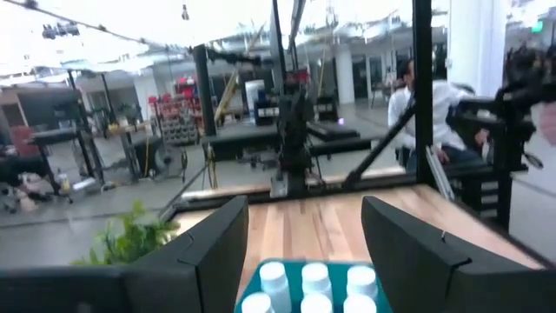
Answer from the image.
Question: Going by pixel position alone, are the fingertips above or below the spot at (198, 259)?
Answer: above

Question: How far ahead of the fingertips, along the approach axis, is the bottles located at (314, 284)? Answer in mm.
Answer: 189 mm

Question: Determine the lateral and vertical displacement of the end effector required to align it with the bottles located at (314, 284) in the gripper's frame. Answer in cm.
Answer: right 3.4 cm / down 22.1 cm

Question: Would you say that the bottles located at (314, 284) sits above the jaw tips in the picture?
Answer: no

